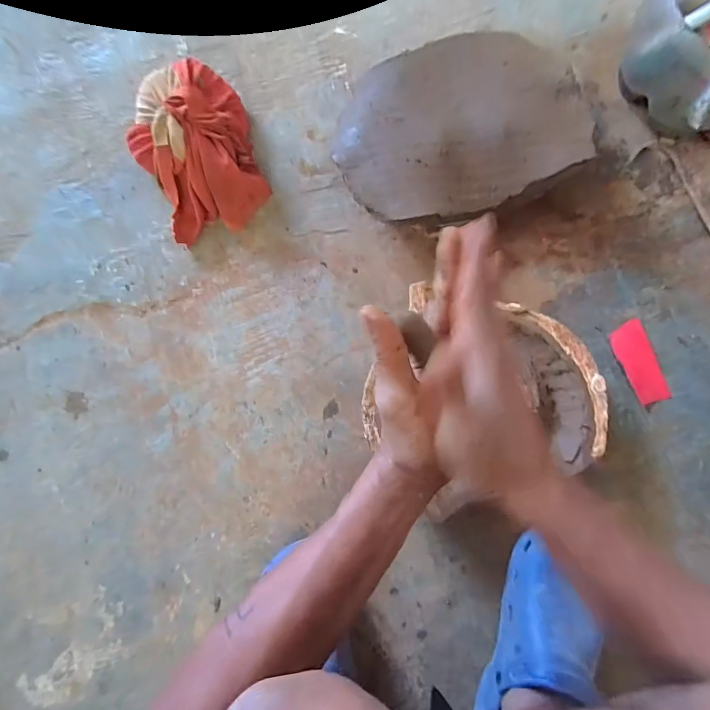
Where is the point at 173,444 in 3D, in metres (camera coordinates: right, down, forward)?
(-0.250, 0.123, 0.542)

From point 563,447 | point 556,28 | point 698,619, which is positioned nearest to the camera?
point 698,619

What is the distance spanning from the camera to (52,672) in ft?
1.630

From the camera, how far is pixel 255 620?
0.870ft

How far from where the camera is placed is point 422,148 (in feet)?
1.669

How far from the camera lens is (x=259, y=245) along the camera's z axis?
23.14 inches

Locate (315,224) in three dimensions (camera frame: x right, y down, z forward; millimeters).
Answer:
(-58, -194, 585)

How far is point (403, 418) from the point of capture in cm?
24.8

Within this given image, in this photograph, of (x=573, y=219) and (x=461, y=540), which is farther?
(x=573, y=219)

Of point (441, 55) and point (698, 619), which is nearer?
point (698, 619)

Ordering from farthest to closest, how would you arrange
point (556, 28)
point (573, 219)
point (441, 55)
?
point (556, 28) → point (573, 219) → point (441, 55)

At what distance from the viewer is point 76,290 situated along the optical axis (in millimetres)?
576

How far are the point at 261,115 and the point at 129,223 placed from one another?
10.25 inches

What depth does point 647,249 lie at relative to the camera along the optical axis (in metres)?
0.560

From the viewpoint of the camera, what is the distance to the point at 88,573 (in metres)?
0.516

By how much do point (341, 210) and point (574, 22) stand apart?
1.628 ft

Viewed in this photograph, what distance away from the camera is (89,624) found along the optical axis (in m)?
0.504

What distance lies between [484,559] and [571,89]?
0.622m

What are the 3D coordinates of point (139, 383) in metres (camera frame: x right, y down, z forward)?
(-0.308, 0.040, 0.563)

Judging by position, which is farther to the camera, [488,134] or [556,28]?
[556,28]

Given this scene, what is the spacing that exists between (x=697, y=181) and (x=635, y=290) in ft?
0.591

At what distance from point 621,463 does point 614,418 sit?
58mm

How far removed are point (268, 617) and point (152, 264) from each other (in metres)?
0.505
